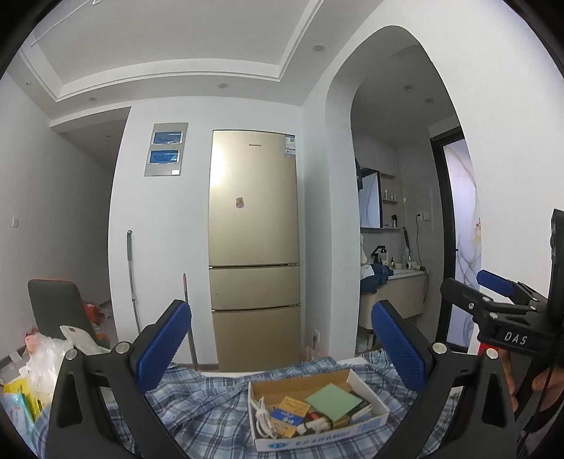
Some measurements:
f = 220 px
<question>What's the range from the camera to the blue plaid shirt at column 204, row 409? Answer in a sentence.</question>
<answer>The blue plaid shirt at column 204, row 409 has a depth from the camera of 30.7 centimeters.</answer>
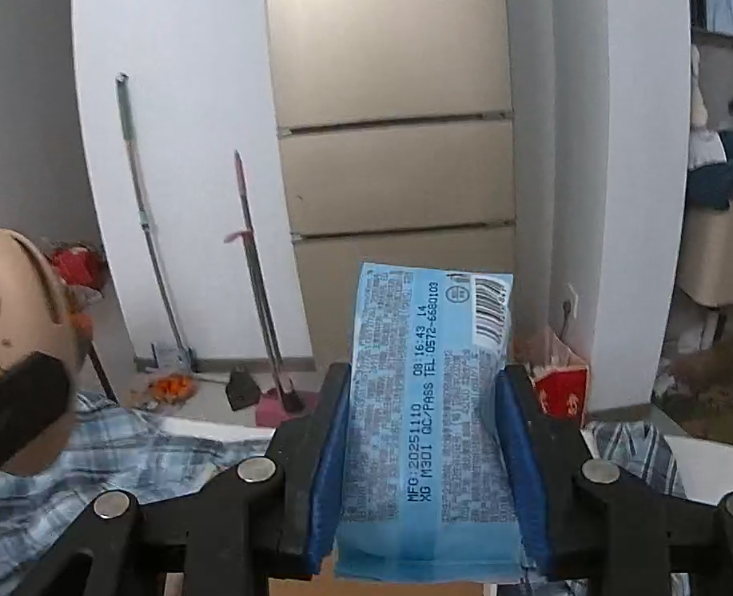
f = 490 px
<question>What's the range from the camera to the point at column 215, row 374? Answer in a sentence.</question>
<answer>The point at column 215, row 374 has a depth from the camera of 192.3 centimeters.</answer>
